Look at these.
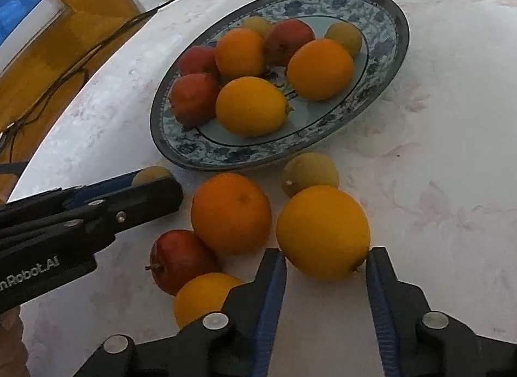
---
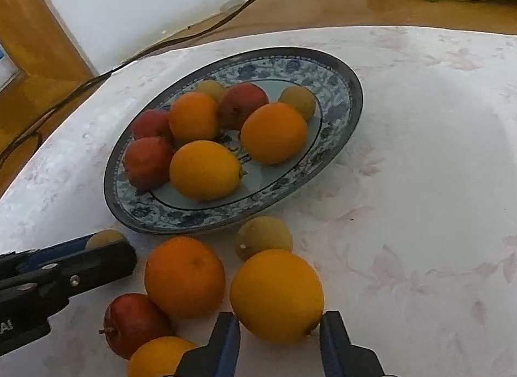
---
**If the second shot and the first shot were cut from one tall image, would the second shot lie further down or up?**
Up.

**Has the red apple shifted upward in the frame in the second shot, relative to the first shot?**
No.

